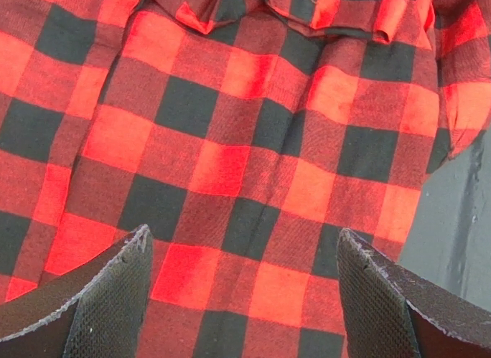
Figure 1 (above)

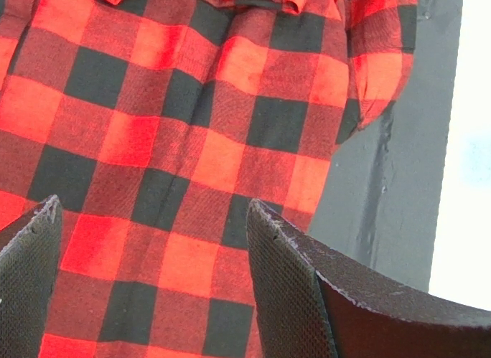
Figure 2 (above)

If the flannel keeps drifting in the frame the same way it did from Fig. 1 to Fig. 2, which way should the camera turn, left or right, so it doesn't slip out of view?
Left
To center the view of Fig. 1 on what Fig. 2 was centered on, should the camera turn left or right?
Right
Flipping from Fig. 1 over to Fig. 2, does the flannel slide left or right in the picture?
Left
